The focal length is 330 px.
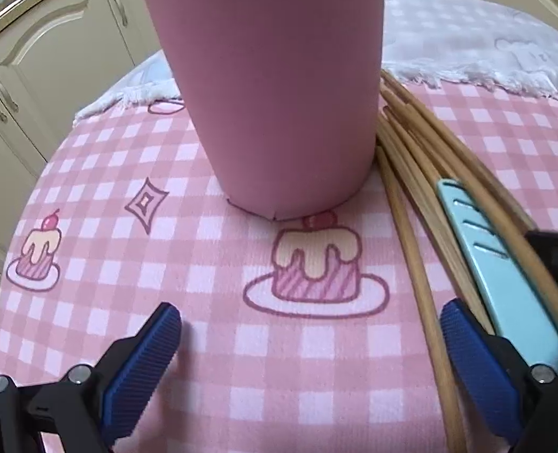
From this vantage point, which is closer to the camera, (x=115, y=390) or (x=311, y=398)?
(x=115, y=390)

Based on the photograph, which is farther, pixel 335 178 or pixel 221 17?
pixel 335 178

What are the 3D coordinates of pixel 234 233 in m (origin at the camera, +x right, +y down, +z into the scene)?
(-0.019, 0.003, 0.143)

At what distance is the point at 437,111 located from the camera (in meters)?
0.17

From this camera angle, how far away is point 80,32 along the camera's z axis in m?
0.72

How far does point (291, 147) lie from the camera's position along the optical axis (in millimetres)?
108

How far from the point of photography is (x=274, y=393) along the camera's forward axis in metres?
0.11

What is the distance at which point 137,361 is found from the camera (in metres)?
0.08

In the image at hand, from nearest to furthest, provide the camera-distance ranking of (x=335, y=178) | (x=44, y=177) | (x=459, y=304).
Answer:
1. (x=459, y=304)
2. (x=335, y=178)
3. (x=44, y=177)

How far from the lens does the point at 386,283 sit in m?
0.12

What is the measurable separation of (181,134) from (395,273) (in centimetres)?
13.9

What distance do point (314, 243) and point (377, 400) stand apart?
0.07 meters

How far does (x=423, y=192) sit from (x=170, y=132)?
145 millimetres

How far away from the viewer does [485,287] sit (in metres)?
0.10

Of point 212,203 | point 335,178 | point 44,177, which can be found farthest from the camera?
point 44,177

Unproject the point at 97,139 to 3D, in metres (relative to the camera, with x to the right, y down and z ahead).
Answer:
(-0.127, -0.058, 0.199)

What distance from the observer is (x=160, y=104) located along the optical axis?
20.4 cm

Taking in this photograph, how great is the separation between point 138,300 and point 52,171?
0.444ft

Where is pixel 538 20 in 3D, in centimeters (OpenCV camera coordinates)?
(28.0, -22.7, 22.2)

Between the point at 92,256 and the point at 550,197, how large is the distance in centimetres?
23.5

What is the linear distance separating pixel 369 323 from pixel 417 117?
109mm

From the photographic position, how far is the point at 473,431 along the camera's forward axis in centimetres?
8.5
